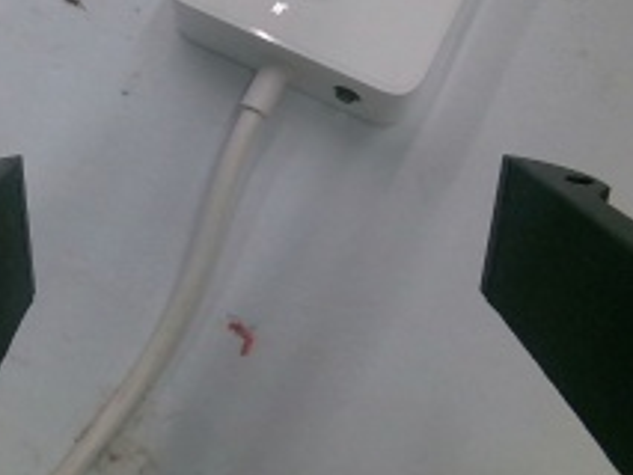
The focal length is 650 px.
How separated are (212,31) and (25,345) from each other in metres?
0.12

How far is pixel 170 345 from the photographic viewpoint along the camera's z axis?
0.674 feet

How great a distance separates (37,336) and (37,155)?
6.3 centimetres

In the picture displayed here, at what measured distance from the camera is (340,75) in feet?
0.64

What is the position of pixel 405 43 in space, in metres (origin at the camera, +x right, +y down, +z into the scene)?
(0.026, -0.058, 0.194)

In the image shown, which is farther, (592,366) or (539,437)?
(539,437)

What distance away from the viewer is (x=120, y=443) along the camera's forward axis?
202 mm

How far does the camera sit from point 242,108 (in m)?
0.20

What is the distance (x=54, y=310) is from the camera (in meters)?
0.21

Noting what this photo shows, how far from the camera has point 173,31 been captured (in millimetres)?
221

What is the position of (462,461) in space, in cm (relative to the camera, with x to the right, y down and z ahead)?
(4.2, 6.6, 20.7)

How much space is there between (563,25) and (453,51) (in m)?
0.04

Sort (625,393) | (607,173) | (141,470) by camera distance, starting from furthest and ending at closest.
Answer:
1. (607,173)
2. (141,470)
3. (625,393)

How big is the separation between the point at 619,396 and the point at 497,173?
13.8cm

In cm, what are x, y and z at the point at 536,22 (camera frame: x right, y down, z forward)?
(7.2, -7.3, 22.7)

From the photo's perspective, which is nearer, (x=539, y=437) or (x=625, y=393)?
(x=625, y=393)

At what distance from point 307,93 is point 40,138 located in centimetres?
9.5

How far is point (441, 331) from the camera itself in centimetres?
21.2

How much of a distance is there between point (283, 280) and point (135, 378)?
5.7 cm

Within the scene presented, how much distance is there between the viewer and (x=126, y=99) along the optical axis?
8.53 inches

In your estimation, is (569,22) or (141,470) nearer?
(141,470)

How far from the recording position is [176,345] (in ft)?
0.68

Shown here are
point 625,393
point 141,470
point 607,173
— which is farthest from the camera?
point 607,173
